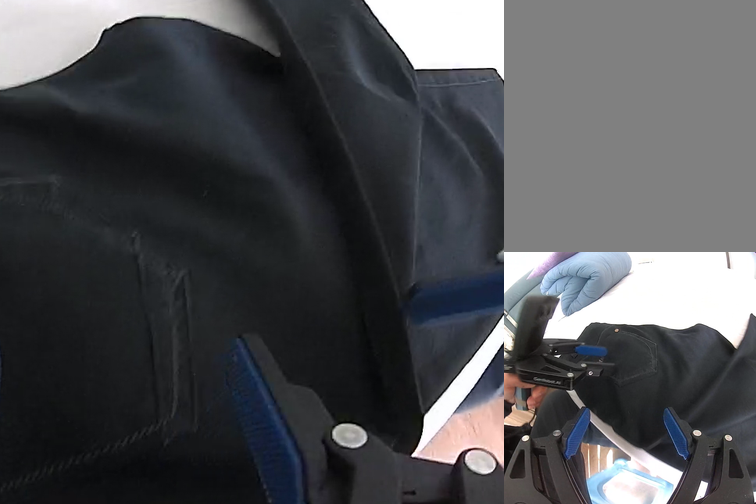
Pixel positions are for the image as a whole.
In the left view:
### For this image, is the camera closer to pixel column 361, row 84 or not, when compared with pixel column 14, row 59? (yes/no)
No

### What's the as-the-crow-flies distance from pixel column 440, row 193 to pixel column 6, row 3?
I'd say 340 mm.

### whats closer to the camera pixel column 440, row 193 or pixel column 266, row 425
Pixel column 266, row 425, by the look of it.

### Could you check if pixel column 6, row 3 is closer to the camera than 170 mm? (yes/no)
No

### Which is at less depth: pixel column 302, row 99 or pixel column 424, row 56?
Pixel column 302, row 99, I think.

